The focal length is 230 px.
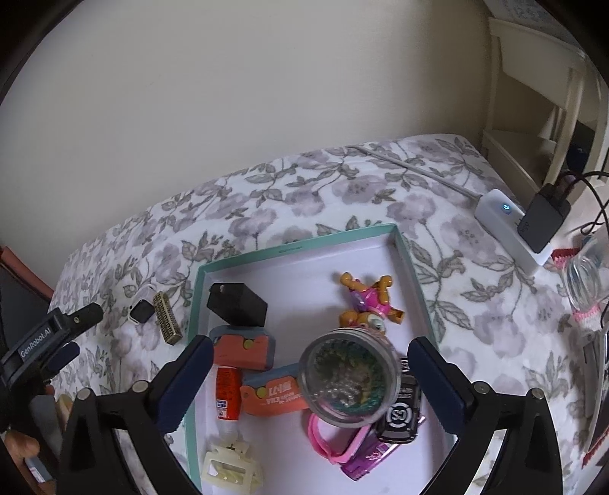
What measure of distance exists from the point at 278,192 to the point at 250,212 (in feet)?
0.17

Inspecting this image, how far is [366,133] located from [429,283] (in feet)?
1.00

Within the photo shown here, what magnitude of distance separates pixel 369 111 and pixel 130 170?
1.676 ft

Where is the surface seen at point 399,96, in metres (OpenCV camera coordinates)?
(0.161, -0.306, 0.313)

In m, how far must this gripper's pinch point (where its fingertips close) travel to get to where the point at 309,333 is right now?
0.09

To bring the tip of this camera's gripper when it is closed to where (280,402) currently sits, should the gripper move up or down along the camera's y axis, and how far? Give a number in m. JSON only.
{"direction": "down", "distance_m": 0.074}

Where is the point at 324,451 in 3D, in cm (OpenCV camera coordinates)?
(1.2, 14.7, 14.6)

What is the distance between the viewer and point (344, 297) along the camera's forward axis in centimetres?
23.1

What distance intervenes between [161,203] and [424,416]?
0.58 meters

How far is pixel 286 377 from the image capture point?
18.2 cm

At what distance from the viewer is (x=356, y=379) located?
0.457ft

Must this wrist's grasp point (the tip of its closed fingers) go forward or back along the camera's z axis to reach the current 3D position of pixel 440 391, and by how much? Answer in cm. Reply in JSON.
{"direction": "back", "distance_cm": 6.1}

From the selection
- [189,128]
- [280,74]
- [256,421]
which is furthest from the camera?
[189,128]

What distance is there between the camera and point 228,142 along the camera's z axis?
36.9 cm

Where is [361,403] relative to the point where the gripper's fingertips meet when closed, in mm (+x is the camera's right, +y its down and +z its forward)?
(33, 52, 3)

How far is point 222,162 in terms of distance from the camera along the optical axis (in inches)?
15.66

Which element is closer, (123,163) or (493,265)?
(493,265)

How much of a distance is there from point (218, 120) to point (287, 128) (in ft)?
0.41

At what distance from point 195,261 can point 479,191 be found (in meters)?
0.43

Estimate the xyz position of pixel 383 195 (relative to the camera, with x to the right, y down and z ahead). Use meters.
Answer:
(0.099, -0.098, 0.292)

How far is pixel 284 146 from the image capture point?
38.4 cm

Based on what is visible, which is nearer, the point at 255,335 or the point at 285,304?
the point at 255,335

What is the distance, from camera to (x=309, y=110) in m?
0.34

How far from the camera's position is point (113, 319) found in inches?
11.77

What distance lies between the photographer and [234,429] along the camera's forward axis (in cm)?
18.2

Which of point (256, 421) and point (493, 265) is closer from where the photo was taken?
point (256, 421)

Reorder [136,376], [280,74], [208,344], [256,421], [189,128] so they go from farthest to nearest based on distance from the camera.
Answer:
[189,128] > [280,74] > [136,376] > [256,421] > [208,344]
